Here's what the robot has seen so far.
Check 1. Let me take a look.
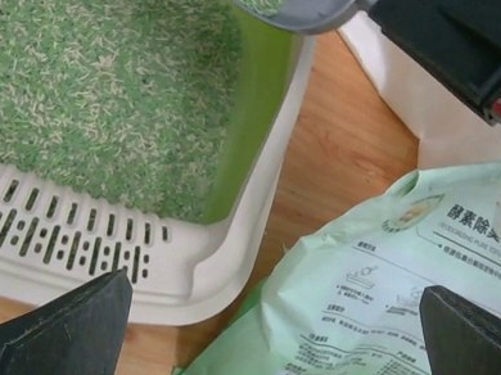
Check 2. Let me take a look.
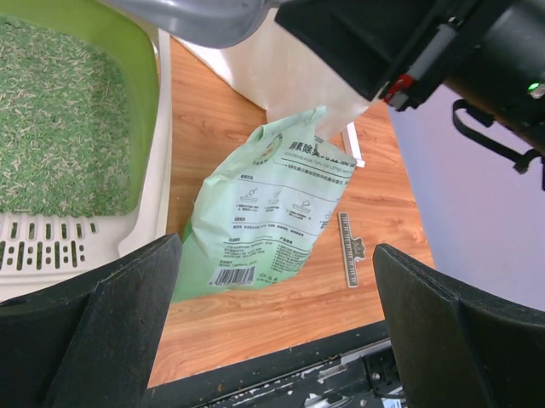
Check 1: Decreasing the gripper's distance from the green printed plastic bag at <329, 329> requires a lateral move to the right.
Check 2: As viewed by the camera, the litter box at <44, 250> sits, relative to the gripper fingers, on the left.
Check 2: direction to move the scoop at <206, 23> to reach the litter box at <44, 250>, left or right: left
